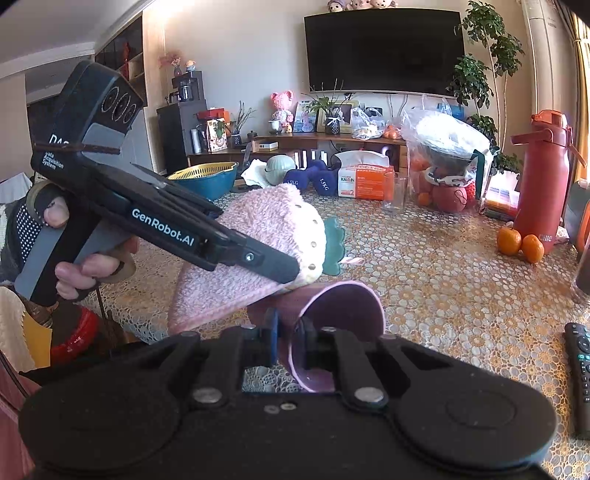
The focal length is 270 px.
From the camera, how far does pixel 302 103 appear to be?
6.694 feet

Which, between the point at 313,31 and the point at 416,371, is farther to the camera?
the point at 313,31

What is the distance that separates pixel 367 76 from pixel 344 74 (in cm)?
17.2

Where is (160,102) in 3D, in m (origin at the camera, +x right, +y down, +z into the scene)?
(-1.537, -1.771, 2.667)

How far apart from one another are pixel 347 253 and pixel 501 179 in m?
1.532

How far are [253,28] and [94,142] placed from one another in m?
2.618

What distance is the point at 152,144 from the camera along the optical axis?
9.224 ft

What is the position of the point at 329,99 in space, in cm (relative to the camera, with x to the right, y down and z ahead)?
(31.8, -119.1, 190.1)

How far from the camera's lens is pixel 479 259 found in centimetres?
36.7

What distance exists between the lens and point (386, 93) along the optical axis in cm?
169.3

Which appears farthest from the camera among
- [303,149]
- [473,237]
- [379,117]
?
[303,149]

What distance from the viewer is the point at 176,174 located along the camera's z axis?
0.700 m

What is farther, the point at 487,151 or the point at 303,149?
the point at 303,149

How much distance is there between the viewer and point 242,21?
1.876m

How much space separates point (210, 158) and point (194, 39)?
1452 mm

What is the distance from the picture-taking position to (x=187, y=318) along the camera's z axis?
17.8 centimetres

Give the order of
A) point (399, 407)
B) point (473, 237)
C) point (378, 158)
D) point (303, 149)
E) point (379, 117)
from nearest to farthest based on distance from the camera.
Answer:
point (399, 407), point (473, 237), point (378, 158), point (379, 117), point (303, 149)

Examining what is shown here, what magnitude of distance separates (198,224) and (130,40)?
12.984ft

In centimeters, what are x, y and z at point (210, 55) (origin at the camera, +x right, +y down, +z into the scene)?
(-80.6, -200.0, 220.7)

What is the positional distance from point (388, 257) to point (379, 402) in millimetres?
369

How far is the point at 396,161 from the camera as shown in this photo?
5.417 ft

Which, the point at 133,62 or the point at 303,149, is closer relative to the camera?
the point at 303,149

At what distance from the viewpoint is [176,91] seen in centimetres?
250.2
